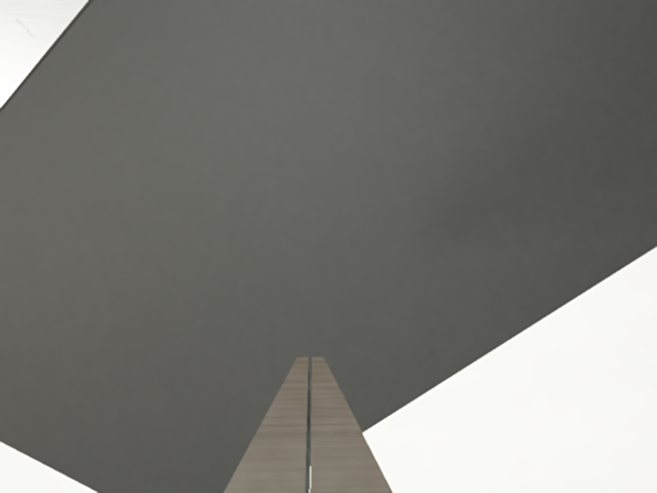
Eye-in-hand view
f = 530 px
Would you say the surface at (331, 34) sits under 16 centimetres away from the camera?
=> Yes
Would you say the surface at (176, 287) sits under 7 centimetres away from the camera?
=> No
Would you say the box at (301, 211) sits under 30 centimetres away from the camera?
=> Yes
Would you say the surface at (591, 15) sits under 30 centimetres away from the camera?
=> Yes
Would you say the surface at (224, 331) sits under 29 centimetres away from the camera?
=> Yes
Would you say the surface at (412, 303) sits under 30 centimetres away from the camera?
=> Yes
